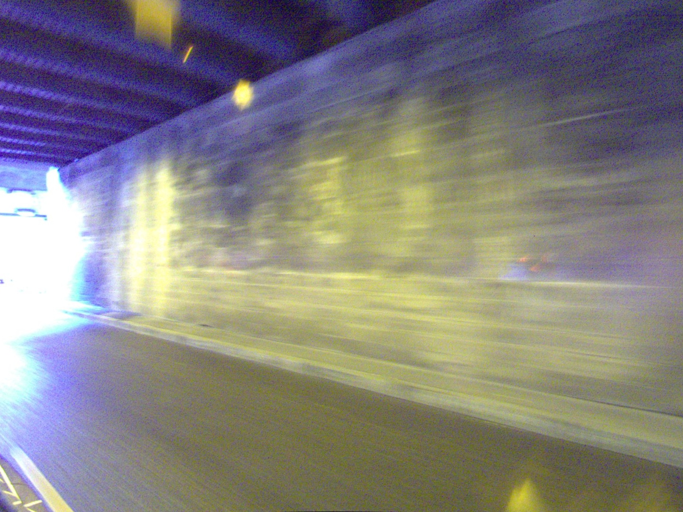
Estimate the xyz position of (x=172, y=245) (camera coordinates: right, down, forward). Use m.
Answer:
(-3.62, -0.21, 9.08)

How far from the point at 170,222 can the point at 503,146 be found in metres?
7.09

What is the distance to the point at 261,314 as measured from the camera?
6.99 meters

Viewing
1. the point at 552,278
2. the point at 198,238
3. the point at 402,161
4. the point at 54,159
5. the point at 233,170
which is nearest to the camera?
the point at 552,278

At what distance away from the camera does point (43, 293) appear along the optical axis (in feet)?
49.1

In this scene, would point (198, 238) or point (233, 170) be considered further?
point (198, 238)

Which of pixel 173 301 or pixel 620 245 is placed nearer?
pixel 620 245

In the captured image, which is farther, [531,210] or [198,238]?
[198,238]

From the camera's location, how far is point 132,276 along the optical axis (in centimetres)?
1050

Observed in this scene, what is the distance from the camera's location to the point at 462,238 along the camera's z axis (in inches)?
187

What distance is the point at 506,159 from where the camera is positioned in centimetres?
448

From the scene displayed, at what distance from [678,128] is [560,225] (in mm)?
1140

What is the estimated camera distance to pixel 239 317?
7.41 metres

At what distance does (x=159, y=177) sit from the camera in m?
9.60

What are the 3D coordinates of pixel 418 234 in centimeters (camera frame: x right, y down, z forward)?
(91, -24, 510)

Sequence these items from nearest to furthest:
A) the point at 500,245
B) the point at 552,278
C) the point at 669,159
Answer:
1. the point at 669,159
2. the point at 552,278
3. the point at 500,245

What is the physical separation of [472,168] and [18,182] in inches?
825

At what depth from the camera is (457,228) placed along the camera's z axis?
15.8ft

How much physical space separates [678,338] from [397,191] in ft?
10.1

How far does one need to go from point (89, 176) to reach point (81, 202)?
0.98 metres

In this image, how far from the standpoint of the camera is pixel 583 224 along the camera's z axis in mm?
3969

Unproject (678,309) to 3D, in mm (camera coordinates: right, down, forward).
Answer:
(2741, 421, 3502)

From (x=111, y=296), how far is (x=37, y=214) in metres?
19.4
